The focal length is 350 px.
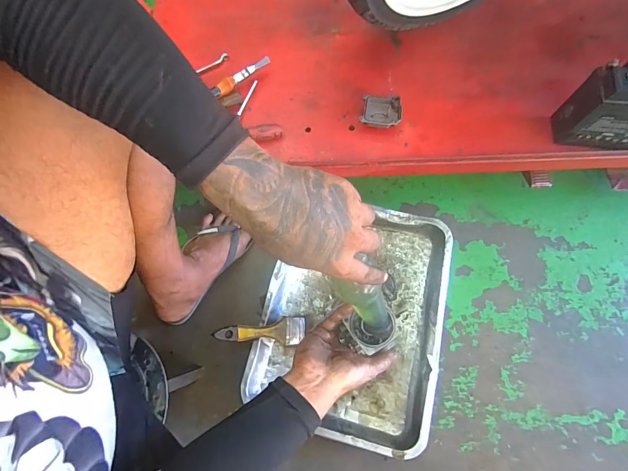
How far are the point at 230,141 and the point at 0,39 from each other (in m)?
0.151

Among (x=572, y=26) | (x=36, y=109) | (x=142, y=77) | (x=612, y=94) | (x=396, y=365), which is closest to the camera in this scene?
(x=142, y=77)

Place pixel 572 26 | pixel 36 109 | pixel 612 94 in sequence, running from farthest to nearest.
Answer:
1. pixel 572 26
2. pixel 612 94
3. pixel 36 109

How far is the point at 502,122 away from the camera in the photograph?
592 millimetres

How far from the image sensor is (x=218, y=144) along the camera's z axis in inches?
9.43

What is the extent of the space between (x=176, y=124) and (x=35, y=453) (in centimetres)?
24.0

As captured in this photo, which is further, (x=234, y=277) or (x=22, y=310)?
(x=234, y=277)

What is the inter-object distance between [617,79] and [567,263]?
33.7cm

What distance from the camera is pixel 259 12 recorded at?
2.210 feet

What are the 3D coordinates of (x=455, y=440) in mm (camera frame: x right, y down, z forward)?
(226, 329, 578)

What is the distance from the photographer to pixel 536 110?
599 mm

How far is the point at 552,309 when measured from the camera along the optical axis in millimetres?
642

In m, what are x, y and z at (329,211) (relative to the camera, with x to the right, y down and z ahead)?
(0.012, -0.020, 0.277)

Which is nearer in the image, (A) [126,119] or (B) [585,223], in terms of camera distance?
(A) [126,119]

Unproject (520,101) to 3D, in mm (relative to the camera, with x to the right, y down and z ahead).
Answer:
(352, -229, 604)

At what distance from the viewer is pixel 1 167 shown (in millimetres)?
288

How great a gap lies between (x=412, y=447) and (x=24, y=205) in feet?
1.851

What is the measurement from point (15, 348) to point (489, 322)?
0.659 meters

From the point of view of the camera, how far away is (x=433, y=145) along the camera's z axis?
57.8 cm

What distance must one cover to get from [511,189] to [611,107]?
240 mm

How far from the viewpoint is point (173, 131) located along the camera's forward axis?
0.228m

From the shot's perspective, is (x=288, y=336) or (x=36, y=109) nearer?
(x=36, y=109)

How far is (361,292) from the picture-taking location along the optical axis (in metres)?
0.358
